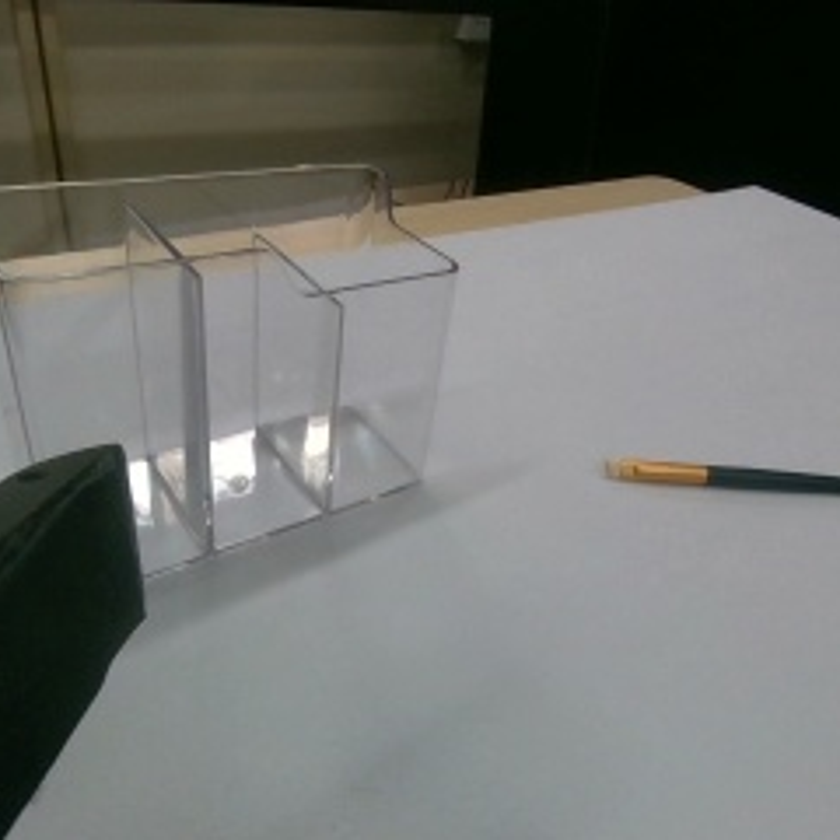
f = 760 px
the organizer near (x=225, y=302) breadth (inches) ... 5
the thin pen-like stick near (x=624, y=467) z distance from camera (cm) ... 30
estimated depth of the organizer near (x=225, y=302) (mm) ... 192
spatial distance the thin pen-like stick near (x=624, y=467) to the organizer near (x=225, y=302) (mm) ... 175
